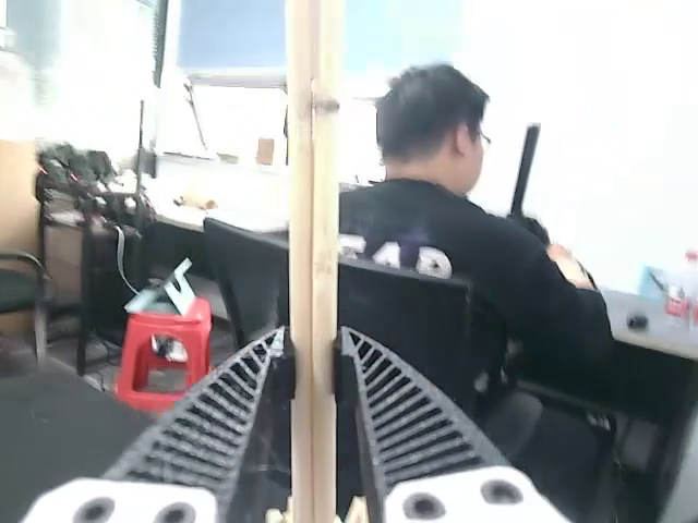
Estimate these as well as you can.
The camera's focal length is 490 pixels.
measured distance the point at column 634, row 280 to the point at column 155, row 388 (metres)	1.69
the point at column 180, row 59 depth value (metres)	2.73
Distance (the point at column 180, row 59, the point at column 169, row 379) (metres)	1.83
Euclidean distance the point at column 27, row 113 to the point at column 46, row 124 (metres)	0.09
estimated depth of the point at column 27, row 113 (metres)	2.32
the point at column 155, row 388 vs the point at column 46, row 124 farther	point at column 46, row 124
